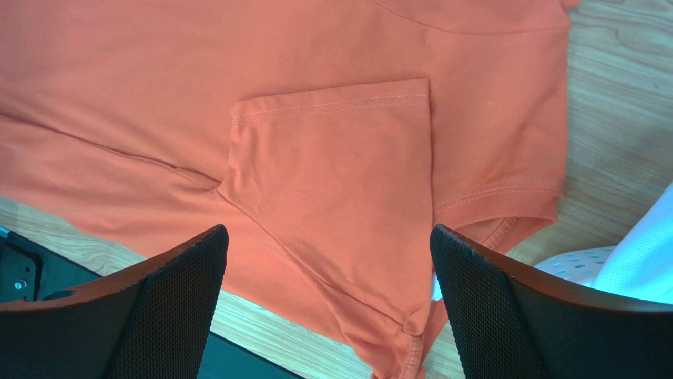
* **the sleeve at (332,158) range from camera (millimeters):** 275
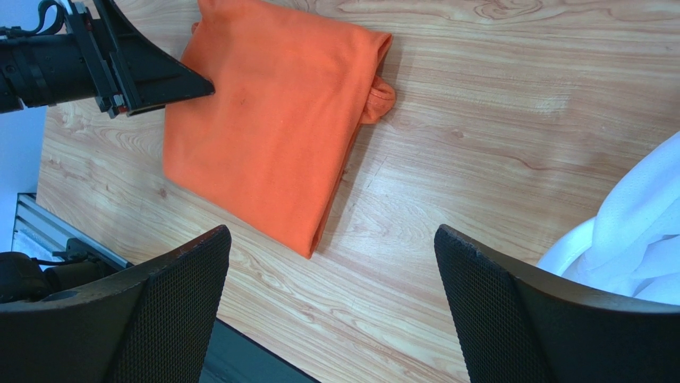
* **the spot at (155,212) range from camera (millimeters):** 458
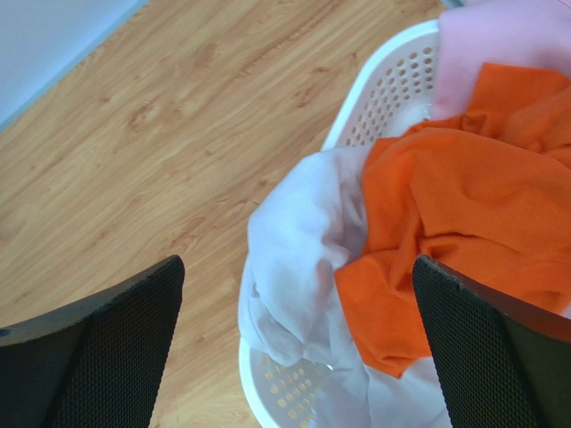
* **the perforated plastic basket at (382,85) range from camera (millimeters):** 327
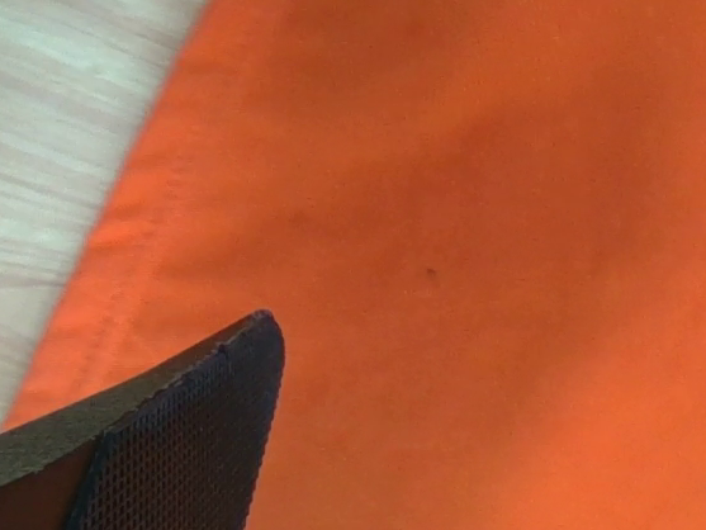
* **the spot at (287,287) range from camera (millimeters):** 256
